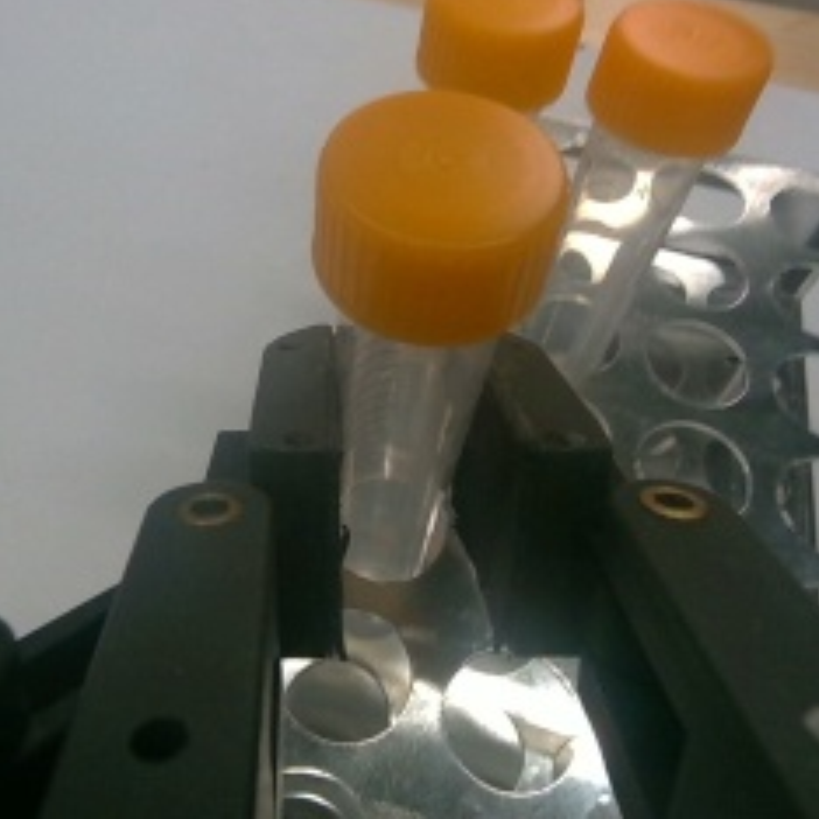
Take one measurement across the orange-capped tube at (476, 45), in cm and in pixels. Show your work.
Actual size ≈ 2.0 cm
Endpoints: (421, 45), (575, 45)
Size in pixels = 575 - 421 = 154 px
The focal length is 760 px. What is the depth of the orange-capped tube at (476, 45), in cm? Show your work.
Depth = focal length * actual size / size in pixels = 760 * 2.0 / 154 = 9.9 cm
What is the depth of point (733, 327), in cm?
14.2
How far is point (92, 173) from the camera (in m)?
0.262
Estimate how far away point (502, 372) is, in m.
0.088
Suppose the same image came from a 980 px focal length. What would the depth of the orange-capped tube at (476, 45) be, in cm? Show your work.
Depth = focal length * actual size / size in pixels = 980 * 2.0 / 154 = 12.7 cm
